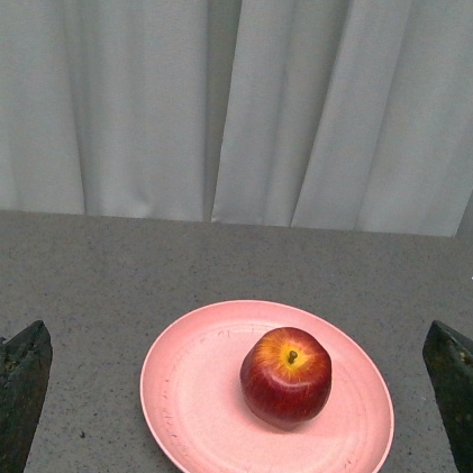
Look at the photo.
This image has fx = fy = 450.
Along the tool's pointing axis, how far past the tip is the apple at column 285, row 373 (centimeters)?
18.8
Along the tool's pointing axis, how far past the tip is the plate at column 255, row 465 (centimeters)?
15.3
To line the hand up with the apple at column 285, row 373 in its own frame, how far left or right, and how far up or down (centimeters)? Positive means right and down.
(6.7, 20.0)
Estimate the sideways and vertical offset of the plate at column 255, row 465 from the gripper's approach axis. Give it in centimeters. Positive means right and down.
(4.3, 26.8)
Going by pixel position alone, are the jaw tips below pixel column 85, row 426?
no
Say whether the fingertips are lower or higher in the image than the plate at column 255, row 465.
higher
